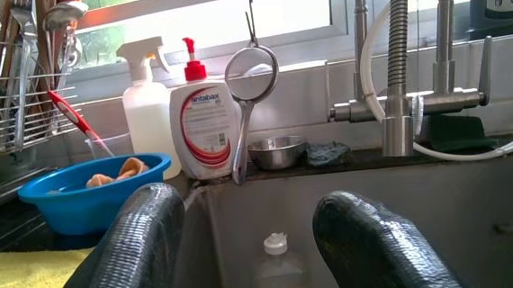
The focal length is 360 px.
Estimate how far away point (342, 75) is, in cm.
49.3
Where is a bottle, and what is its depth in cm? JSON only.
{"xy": [146, 99], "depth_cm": 50.7}
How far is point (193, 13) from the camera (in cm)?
54.2
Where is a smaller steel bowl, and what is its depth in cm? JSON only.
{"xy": [280, 153], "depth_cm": 48.1}
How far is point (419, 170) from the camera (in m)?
0.454
